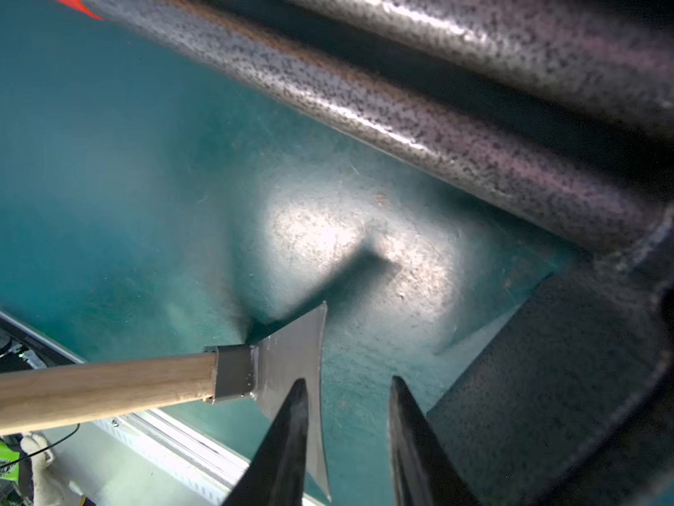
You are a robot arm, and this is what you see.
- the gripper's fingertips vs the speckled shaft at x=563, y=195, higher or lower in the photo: Lower.
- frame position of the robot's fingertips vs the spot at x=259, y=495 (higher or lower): Higher.
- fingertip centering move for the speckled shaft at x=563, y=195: 0.06 m to the right / 0.06 m up.
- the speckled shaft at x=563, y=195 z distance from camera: 0.08 m.
